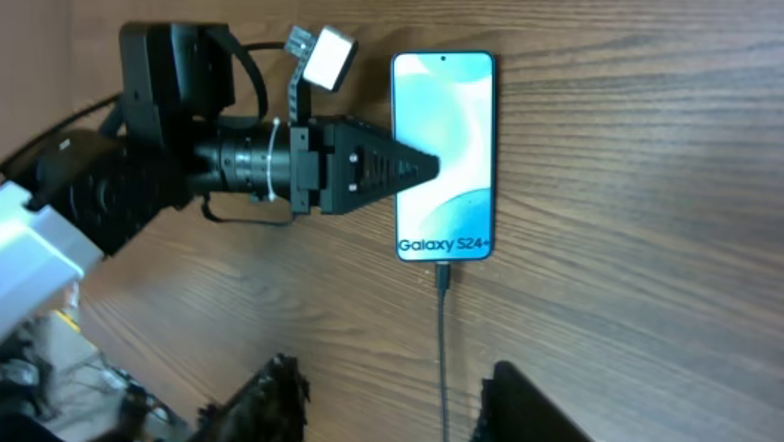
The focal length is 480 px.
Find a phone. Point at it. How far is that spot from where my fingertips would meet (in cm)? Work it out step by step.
Where the fingertips would meet: at (401, 384), depth ≈ 9.5 cm
Phone: at (443, 80), depth ≈ 36.1 cm
Forward = object depth − fingertip depth = 36.1 − 9.5 = 26.6 cm
Right of the fingertips ≈ 3.2 cm
Down from the fingertips ≈ -13.0 cm
Distance = √(forward² + right² + down²) = √(26.6² + 3.2² + (-13.0)²) = 29.8 cm
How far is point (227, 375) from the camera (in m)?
0.61
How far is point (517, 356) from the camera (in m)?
0.38
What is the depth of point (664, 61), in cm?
30.0
